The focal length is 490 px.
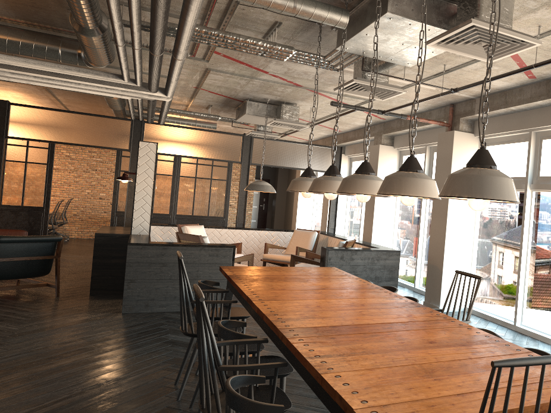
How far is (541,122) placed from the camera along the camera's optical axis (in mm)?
5480

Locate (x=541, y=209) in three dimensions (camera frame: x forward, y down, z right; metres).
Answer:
(5.60, 0.04, 3.25)

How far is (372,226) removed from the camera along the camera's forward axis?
9600 mm

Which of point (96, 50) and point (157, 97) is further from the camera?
point (157, 97)

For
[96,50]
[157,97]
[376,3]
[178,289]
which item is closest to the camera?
[376,3]

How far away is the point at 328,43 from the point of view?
5125mm

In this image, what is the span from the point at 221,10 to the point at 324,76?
6.91 ft

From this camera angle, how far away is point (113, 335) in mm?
5647

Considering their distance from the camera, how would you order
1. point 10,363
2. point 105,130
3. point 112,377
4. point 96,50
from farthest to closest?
point 105,130 → point 96,50 → point 10,363 → point 112,377

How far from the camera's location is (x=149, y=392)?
161 inches

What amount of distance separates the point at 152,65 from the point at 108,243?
3.02 metres

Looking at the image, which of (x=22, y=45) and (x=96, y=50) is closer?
(x=96, y=50)

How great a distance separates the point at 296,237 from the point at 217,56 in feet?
14.2

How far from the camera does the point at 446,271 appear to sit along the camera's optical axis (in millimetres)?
6861

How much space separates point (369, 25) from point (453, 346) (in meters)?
2.51

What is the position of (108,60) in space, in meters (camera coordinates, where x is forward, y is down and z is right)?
(6.02, -1.54, -1.66)

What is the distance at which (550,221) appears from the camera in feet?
17.8

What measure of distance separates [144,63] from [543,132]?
5.28 m

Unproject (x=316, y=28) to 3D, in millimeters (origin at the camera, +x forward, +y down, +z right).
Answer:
(4744, -1668, 376)

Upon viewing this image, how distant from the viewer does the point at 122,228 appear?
8.65 meters

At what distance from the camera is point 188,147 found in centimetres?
1083

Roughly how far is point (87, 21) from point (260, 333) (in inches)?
131
